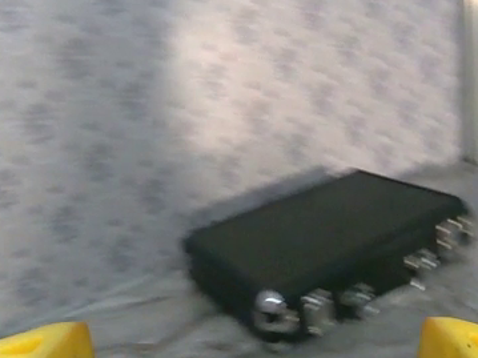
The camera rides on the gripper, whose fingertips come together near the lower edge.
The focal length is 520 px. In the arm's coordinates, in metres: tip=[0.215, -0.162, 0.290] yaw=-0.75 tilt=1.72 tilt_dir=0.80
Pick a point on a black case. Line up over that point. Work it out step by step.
Black case: pixel (301, 264)
Where the gripper would land: below the image
Offset right in the image: about 0.027 m
Offset up in the image: about 0.395 m
Image right, in the arm's axes = (cos(yaw), sin(yaw)) = (cos(-0.75), sin(-0.75)) = (0.732, -0.682)
Image up, in the arm's axes = (-sin(yaw), cos(yaw)) = (0.682, 0.732)
Move = offset right * image right + offset up * image up = 0.027 * (0.732, -0.682) + 0.395 * (0.682, 0.732) = (0.289, 0.271) m
Target = tip + move = (0.215, -0.162) + (0.289, 0.271) = (0.504, 0.109) m
Distance to move = sqrt(0.289^2 + 0.271^2) = 0.396 m
Lined up before the move (within 0.02 m)? 0.396 >= 0.02, so no
